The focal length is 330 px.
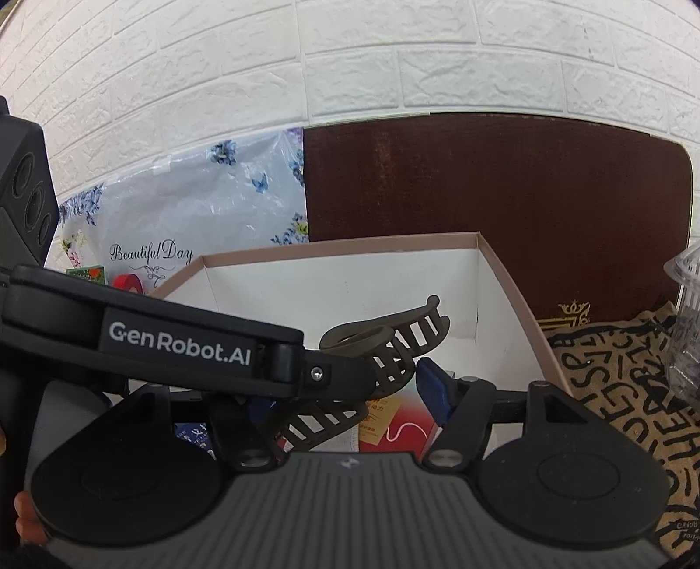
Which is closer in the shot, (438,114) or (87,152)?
(438,114)

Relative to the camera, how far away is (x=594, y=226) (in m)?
0.271

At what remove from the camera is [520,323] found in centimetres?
17.0

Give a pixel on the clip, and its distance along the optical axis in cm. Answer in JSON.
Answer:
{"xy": [385, 346], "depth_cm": 13.2}

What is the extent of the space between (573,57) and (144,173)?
1.759ft

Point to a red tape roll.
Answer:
(127,282)

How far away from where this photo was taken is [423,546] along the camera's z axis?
3.5 centimetres

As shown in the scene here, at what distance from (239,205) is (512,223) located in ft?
0.930

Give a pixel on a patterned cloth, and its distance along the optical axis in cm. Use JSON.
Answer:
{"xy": [613, 394], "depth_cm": 20.6}

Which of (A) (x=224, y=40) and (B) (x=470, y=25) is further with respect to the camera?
(A) (x=224, y=40)

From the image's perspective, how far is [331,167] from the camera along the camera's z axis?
11.84 inches

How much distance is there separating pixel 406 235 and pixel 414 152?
0.081 m

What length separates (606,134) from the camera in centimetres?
23.2

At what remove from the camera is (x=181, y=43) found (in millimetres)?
282

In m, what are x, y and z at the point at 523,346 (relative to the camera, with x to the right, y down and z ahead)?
(0.096, 0.033, 0.163)

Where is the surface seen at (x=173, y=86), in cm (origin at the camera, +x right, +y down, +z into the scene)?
(-22.6, -25.3, 30.7)

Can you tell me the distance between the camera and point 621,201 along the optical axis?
10.00 inches

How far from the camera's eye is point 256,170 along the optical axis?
311 mm

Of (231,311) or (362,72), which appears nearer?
(362,72)

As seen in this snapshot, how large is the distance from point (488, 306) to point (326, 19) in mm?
339
